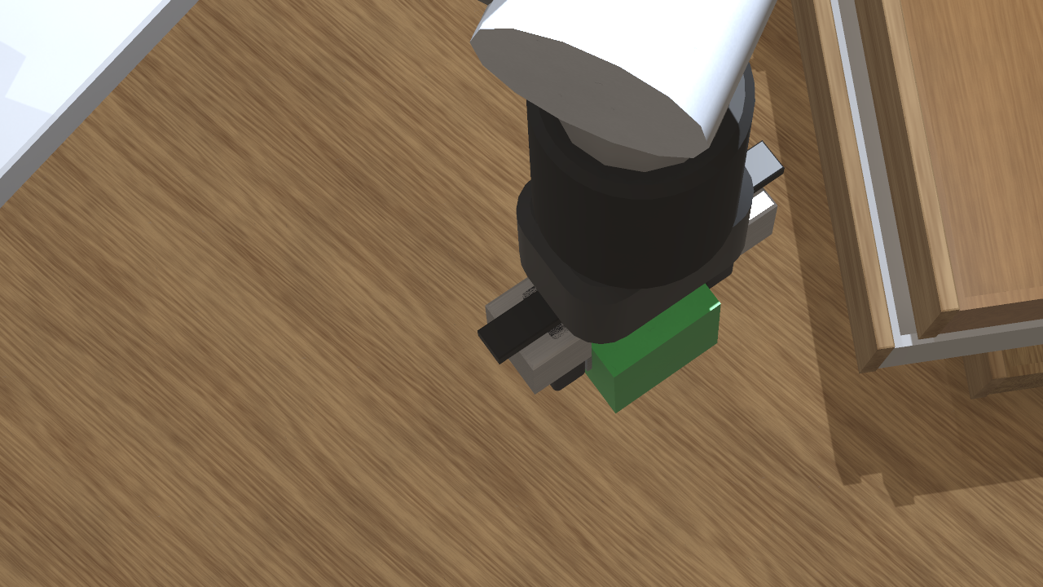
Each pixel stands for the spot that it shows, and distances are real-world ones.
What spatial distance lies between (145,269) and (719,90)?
1396mm

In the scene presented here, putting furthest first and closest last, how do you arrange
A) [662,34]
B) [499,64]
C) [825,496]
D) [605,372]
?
1. [825,496]
2. [605,372]
3. [499,64]
4. [662,34]

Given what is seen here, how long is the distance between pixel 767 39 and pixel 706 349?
1148 mm

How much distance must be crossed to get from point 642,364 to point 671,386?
109.6 cm

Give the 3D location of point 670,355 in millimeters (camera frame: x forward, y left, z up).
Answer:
(834, -52, -22)

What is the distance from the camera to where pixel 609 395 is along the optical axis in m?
0.84

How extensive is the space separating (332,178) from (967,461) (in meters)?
0.56

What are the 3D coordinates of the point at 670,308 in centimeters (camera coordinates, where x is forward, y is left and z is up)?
(81.8, -5.1, -0.5)

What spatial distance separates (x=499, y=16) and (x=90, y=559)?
137.4 cm

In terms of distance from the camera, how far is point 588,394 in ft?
6.27

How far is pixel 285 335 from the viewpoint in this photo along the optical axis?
75.59 inches

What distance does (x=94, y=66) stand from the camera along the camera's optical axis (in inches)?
38.80

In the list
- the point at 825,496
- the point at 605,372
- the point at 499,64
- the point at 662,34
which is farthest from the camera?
the point at 825,496

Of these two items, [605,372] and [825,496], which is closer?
[605,372]

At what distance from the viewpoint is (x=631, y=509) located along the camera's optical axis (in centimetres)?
189.0

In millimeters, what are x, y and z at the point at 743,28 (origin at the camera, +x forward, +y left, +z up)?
(581, -54, 64)

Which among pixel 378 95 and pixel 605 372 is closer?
pixel 605 372

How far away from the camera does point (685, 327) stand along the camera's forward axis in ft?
2.68

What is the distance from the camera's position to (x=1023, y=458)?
74.79 inches

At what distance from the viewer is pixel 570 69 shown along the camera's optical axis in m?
0.58

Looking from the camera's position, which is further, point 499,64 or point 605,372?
point 605,372

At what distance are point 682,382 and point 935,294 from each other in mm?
427

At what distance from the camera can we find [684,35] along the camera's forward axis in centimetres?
56.8
